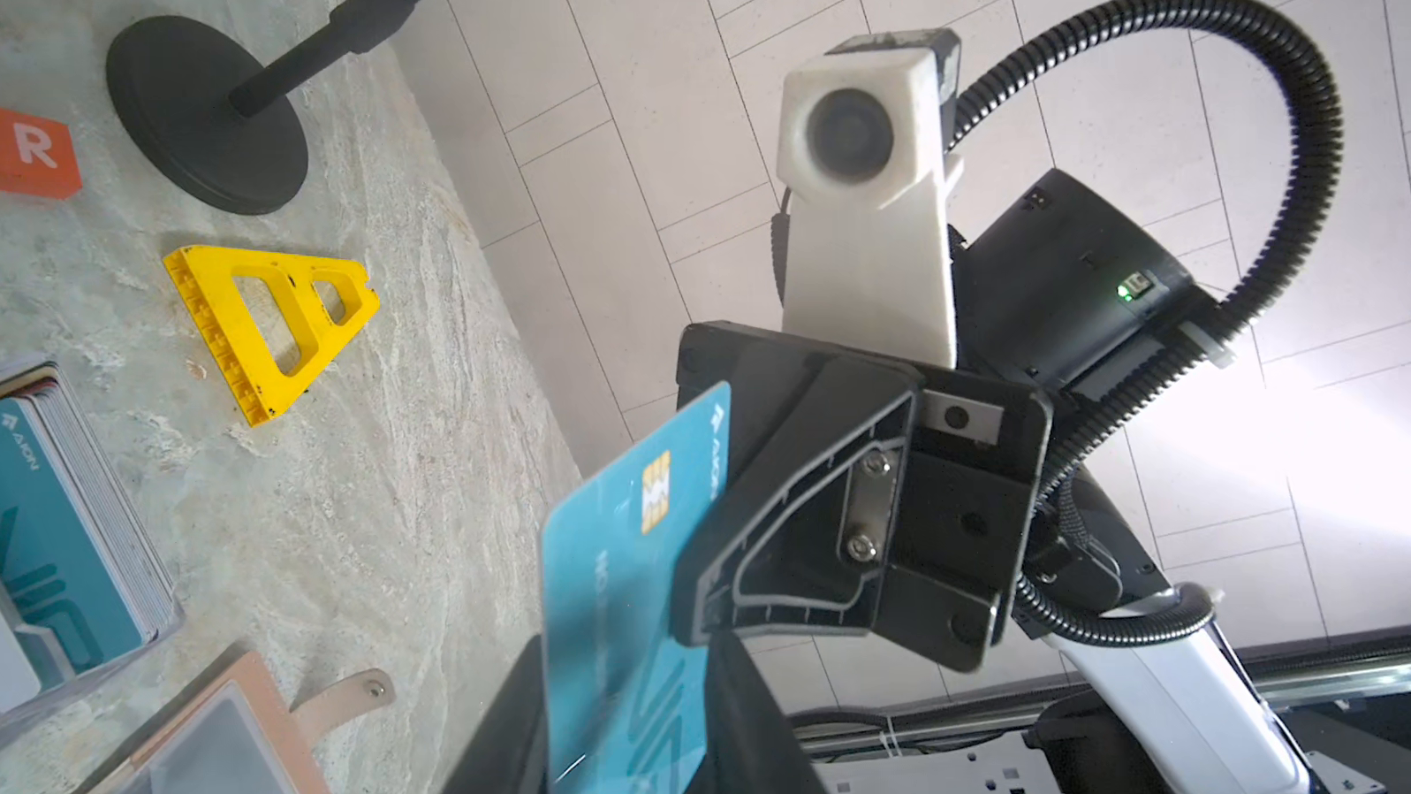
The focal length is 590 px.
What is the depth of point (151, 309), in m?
0.302
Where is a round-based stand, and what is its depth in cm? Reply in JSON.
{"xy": [235, 161], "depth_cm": 36.5}
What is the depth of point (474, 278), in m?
0.602
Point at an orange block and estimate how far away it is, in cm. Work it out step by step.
Location: (23, 146)
Endpoints: (19, 193), (30, 116)
Span in the image = sqrt((30 - 19)^2 + (193 - 116)^2) = 78 px
Actual span: about 3.4 cm
Depth = focal length * actual span / span in the image = 590 * 3.4 / 78 = 25.7 cm
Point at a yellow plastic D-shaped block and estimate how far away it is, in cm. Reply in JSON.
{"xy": [200, 268], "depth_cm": 32.0}
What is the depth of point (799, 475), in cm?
11.6
